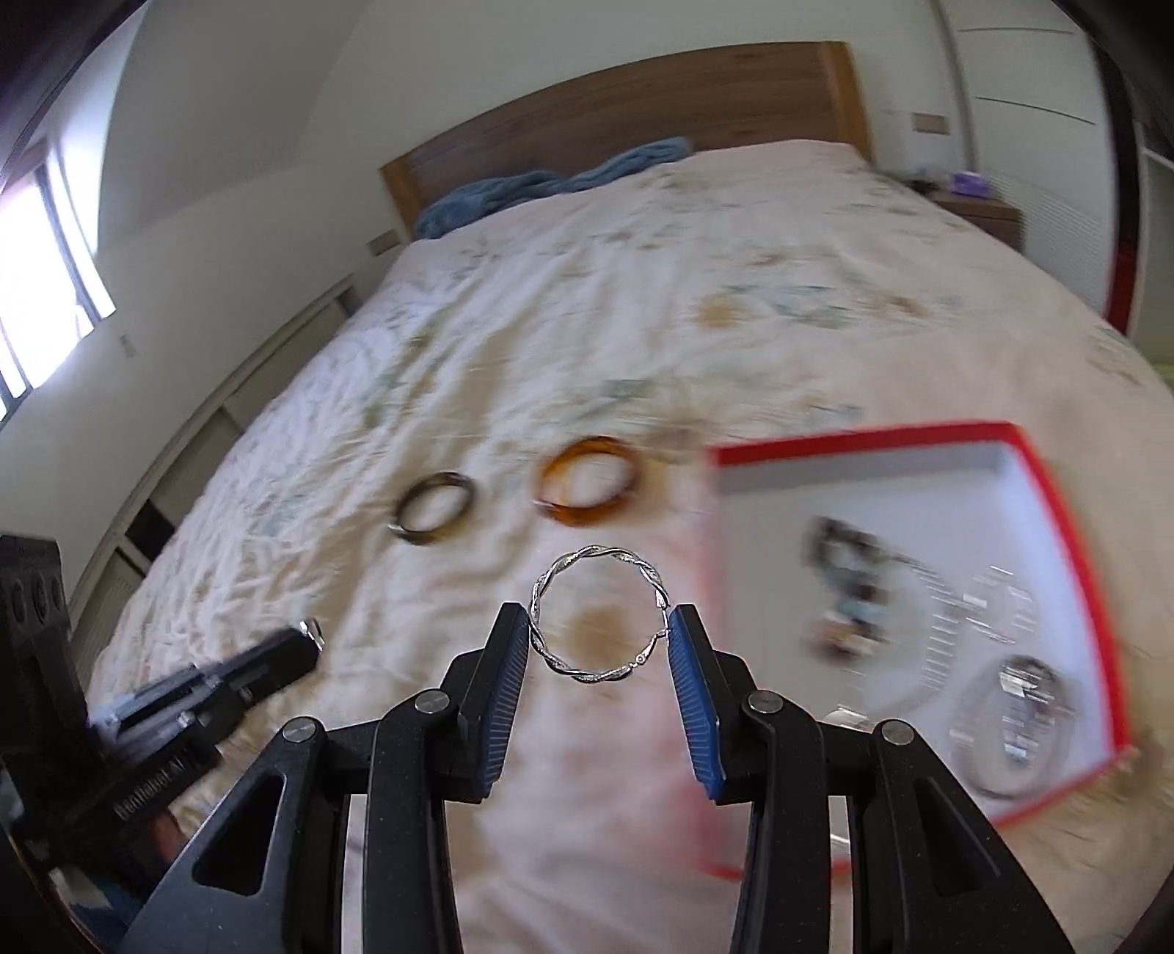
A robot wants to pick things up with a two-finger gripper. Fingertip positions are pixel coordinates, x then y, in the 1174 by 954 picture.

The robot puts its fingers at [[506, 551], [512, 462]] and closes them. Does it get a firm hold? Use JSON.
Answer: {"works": false, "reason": "misses"}

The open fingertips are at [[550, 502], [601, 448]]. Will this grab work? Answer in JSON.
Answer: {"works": false, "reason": "too_narrow"}

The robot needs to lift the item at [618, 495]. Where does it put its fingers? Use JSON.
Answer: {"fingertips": [[536, 520], [630, 437]]}

